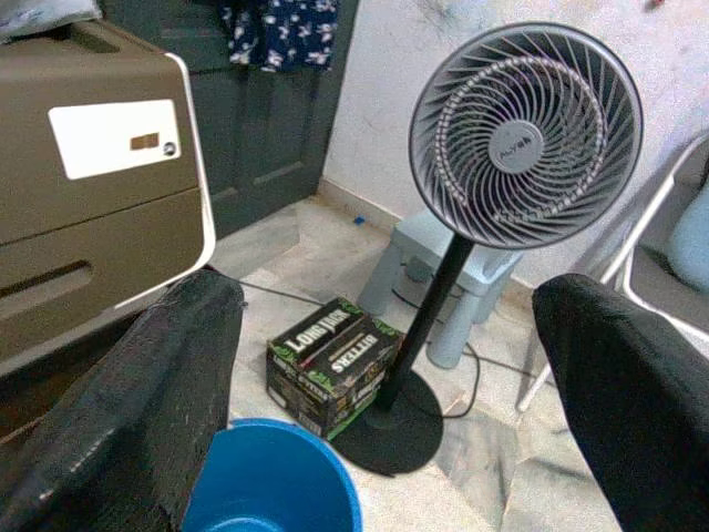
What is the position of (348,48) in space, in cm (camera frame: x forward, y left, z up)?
(136.7, 2.0, 66.2)

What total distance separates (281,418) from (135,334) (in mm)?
905

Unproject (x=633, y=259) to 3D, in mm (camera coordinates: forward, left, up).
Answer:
(1000, -625, 9)

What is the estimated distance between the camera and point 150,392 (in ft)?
0.20

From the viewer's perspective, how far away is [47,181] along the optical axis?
1.011 feet

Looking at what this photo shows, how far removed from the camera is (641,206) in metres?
1.15

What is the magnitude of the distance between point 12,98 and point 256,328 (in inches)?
32.72

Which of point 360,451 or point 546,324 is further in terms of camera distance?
point 360,451

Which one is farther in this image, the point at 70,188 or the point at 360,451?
the point at 360,451

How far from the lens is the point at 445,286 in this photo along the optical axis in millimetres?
778

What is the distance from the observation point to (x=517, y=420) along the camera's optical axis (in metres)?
1.05

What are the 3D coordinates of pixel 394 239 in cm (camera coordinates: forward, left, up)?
(110.6, -9.9, 5.8)

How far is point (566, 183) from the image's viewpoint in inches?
20.45

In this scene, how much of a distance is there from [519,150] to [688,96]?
0.81 m

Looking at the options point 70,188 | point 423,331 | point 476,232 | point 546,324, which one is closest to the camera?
point 546,324

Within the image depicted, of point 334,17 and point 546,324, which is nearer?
point 546,324

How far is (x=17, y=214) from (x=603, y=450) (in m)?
0.36

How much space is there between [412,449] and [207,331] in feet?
3.04

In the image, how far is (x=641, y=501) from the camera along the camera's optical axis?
0.07m

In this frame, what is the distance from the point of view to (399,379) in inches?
35.63

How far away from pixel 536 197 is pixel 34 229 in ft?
1.64

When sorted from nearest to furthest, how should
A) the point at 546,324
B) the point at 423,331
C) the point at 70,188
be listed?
the point at 546,324, the point at 70,188, the point at 423,331

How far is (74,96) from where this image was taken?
31.1 cm
